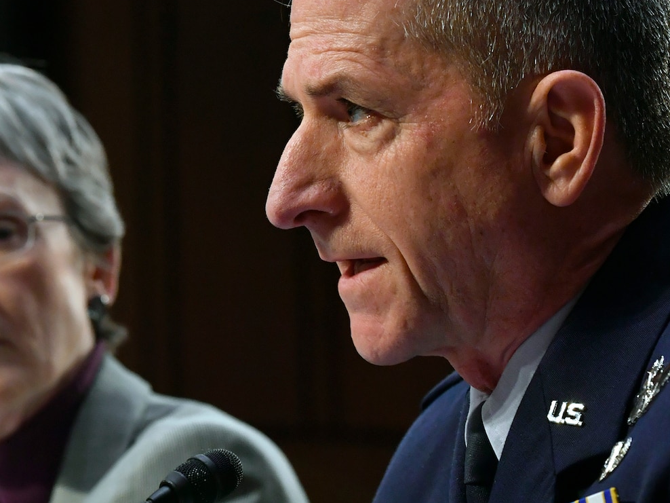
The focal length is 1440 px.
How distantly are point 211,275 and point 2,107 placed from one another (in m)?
2.75

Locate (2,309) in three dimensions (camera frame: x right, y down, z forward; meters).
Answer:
(-0.60, 0.10, 2.57)

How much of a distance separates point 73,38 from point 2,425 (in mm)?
3210

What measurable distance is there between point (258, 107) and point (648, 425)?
421cm

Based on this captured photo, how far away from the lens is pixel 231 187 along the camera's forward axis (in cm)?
546

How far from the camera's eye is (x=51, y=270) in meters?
2.64

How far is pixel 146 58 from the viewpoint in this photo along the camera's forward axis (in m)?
5.49

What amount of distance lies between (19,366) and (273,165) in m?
2.88

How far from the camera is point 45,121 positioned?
2.75 metres

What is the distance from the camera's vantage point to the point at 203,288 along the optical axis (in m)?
5.43

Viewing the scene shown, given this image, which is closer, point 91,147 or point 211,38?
point 91,147

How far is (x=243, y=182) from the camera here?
17.9 ft

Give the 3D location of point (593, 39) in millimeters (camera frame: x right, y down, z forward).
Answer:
(275, -226, 1533)

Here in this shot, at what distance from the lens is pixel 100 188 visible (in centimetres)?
284

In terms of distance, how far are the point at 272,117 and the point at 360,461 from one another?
4.37 feet

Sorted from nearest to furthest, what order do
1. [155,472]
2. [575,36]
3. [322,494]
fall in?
[575,36], [155,472], [322,494]

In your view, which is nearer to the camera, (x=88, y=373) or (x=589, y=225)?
(x=589, y=225)

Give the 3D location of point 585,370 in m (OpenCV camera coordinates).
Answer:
(0.26, 0.12, 1.48)

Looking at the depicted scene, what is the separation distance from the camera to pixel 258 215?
17.9 feet

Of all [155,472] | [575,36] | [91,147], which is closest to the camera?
[575,36]

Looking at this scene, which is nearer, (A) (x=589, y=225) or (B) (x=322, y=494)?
(A) (x=589, y=225)

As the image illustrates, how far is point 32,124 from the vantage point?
2732mm
